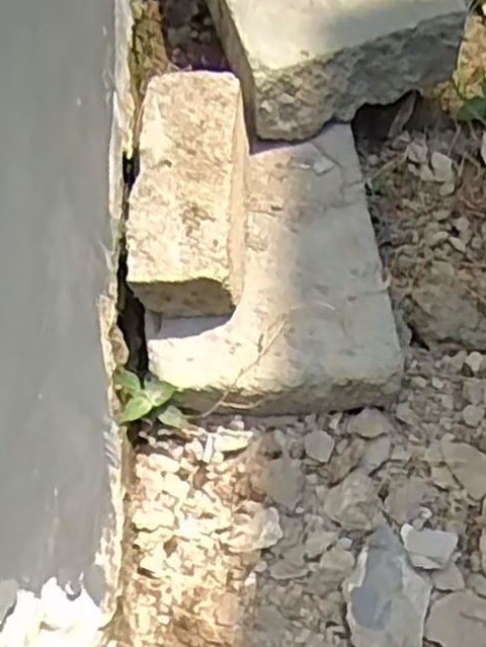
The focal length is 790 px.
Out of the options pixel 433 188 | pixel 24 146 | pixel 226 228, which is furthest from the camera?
pixel 433 188

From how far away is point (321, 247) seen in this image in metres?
0.664

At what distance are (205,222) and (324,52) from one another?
0.188 m

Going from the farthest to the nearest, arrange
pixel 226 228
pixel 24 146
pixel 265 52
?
pixel 265 52, pixel 226 228, pixel 24 146

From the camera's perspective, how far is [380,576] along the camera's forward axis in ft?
1.927

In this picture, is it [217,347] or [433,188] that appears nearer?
[217,347]

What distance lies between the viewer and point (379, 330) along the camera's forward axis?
0.620 metres

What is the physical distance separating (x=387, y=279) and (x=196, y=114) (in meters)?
0.201

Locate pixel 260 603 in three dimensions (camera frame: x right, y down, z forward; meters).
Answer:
(0.014, 0.219, 0.601)

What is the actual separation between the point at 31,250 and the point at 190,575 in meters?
0.296

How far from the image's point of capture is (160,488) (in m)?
0.661

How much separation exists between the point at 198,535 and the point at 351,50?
0.421 metres

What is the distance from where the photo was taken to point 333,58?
2.211 ft

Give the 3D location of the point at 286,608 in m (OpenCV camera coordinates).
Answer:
(0.033, 0.220, 0.594)

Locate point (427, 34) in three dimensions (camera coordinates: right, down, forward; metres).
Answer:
(0.161, -0.248, 0.696)

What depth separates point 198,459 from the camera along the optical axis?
2.185 feet

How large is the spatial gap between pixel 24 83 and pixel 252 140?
0.259 meters

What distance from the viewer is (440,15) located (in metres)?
0.689

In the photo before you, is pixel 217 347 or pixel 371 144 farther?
pixel 371 144

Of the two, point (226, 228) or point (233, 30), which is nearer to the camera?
point (226, 228)

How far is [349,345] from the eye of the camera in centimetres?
61.6

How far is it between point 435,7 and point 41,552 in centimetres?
54.1

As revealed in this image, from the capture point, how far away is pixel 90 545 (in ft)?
1.681
